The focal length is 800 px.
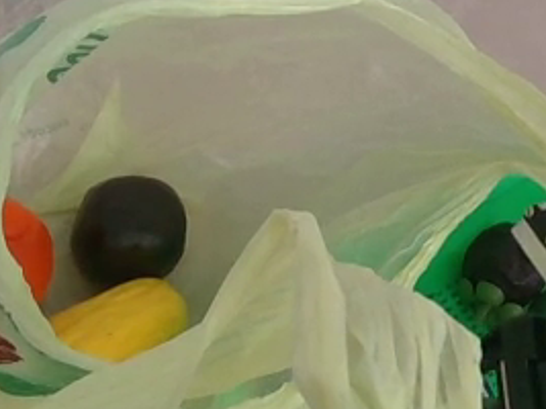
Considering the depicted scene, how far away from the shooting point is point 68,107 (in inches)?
19.42

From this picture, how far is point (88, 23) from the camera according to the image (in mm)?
214

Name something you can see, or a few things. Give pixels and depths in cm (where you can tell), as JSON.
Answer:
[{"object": "dark round fruit", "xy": [129, 230], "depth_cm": 41.7}, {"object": "orange fruit", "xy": [25, 252]}, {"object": "yellow fruit", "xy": [117, 317], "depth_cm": 39.6}]

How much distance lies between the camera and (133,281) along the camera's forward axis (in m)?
0.42

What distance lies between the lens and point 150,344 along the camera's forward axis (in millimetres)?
400

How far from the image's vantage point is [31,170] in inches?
18.42

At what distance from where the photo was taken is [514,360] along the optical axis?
31.7 cm

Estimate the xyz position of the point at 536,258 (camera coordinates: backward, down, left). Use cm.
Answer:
(-37.0, 2.6, -12.6)

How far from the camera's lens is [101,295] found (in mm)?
413

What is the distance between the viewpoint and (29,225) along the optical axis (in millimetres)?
395

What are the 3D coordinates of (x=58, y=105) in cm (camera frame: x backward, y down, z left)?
(-49.1, -5.9, 12.5)
